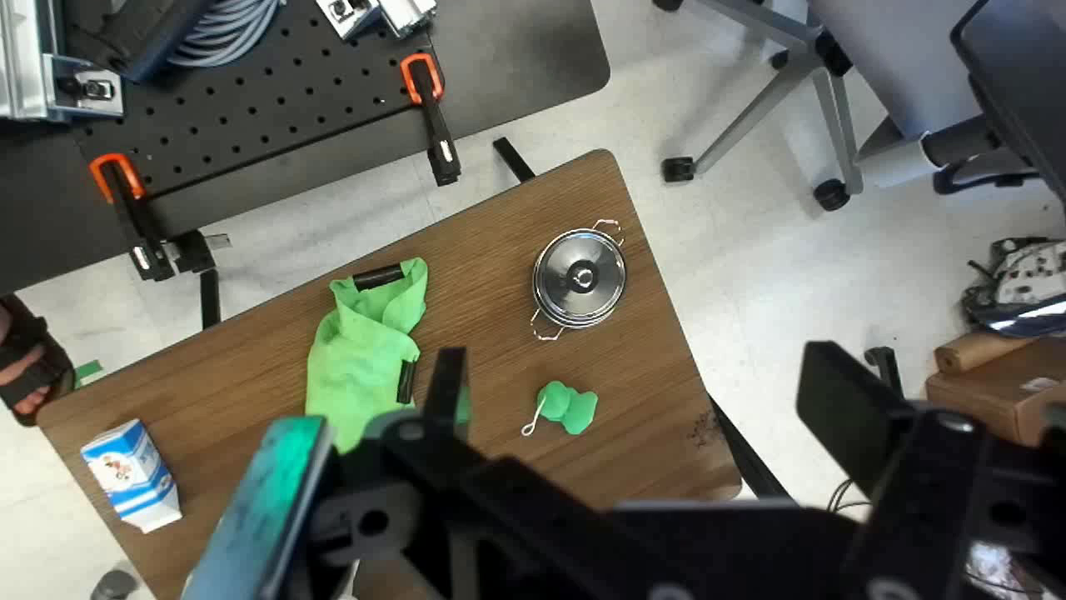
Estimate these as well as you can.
Query: how long is the blue-white carton
A rough figure will do. Answer in a sentence.
Result: Physically, the blue-white carton is about 11 centimetres in length.
Query: How much distance separates the camera from the wooden table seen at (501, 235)? A rough figure will do. Answer in a sentence.
Result: In camera coordinates, the wooden table has a depth of 64 centimetres.
